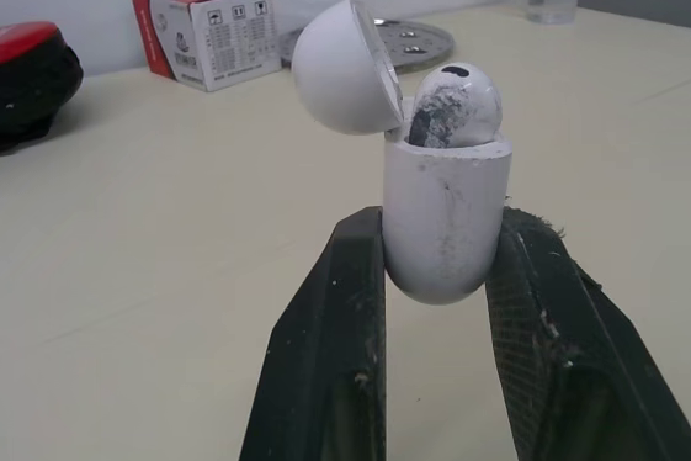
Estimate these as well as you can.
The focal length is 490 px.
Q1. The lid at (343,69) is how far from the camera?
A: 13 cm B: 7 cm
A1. B

